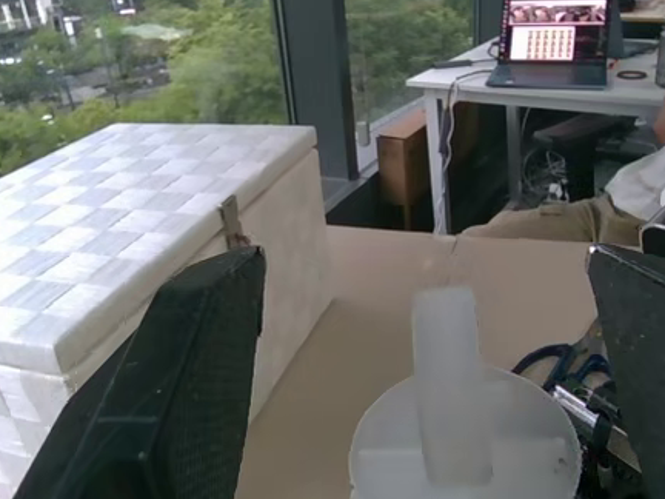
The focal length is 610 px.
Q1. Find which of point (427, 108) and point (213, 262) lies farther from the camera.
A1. Farther: point (427, 108)

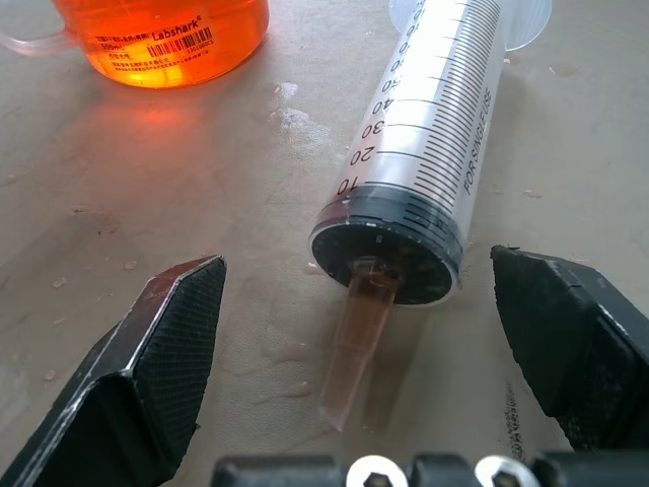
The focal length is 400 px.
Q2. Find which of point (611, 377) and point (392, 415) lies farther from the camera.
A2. Farther: point (392, 415)

